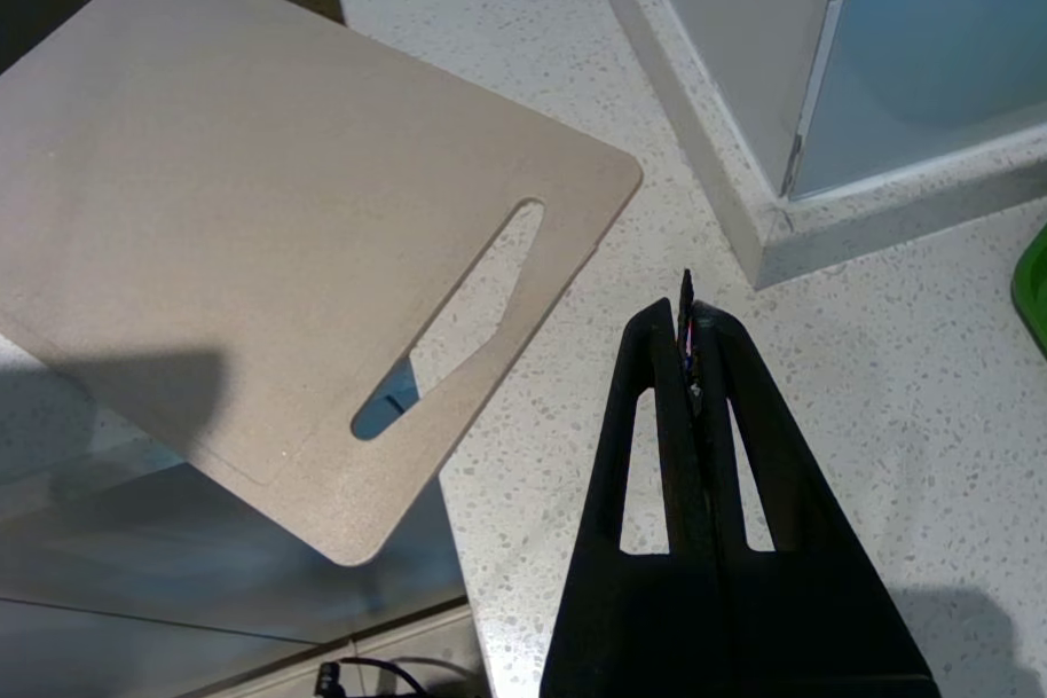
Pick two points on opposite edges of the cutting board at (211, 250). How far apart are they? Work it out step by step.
Real span: about 24.4 cm
Edges: (108, 403), (358, 35)
Span in the image = sqrt((358 - 108)^2 + (403 - 35)^2) = 445 px
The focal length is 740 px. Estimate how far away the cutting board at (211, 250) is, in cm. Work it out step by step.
Depth = focal length * real span / span in the image = 740 * 24.4 / 445 = 40.6 cm
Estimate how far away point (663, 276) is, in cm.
36.5
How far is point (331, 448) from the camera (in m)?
0.334
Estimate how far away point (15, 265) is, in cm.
37.9
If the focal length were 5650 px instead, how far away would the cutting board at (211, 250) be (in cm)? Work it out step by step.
Depth = focal length * real span / span in the image = 5650 * 24.4 / 445 = 309.8 cm
